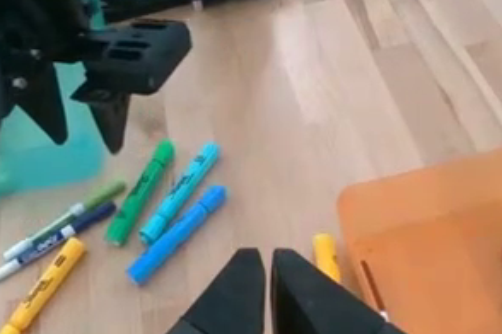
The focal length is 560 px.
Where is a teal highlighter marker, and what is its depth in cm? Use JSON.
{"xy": [207, 157], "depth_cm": 55.2}
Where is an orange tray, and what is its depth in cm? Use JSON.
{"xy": [427, 218], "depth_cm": 48.7}
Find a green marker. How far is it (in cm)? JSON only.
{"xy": [139, 195], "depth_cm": 54.1}
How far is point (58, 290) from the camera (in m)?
0.515
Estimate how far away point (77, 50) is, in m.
0.335
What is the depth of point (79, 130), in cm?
62.6
